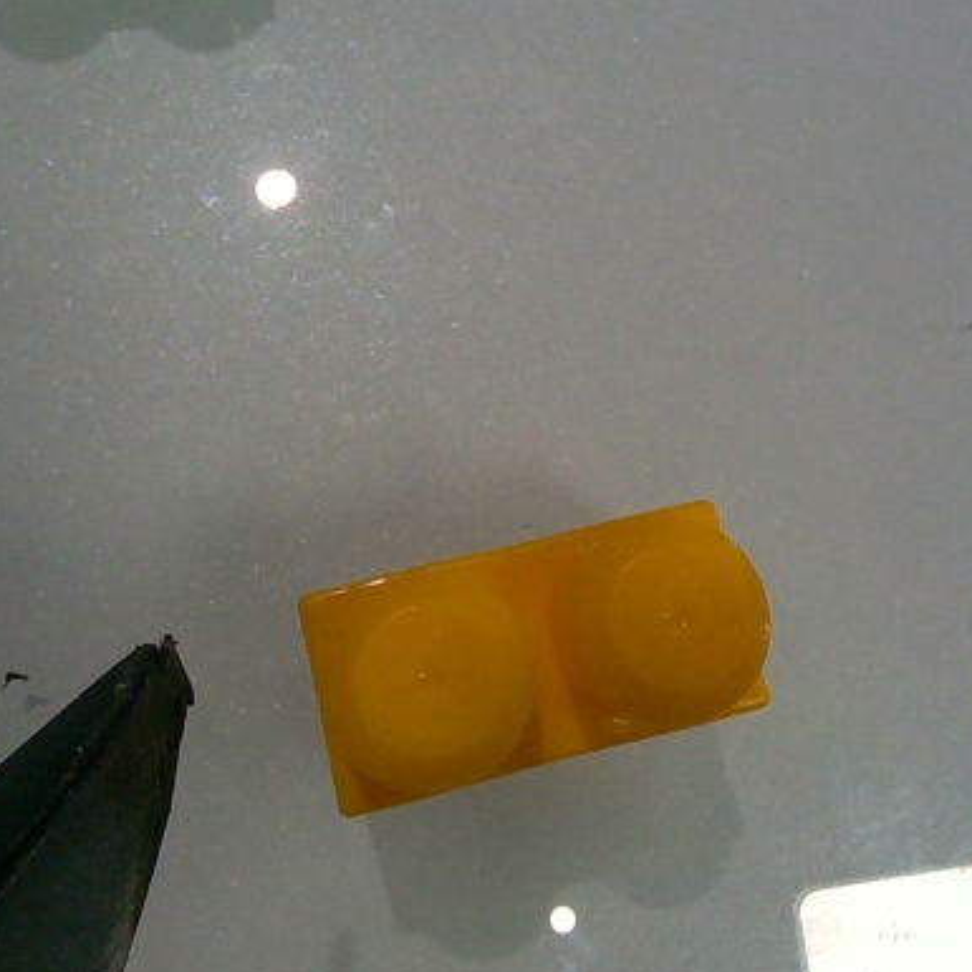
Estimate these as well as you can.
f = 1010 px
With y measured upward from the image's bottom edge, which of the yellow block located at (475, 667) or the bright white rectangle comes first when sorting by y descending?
The yellow block.

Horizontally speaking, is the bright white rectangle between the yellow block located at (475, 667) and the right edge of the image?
Yes.

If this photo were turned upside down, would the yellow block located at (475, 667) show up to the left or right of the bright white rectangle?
Right.

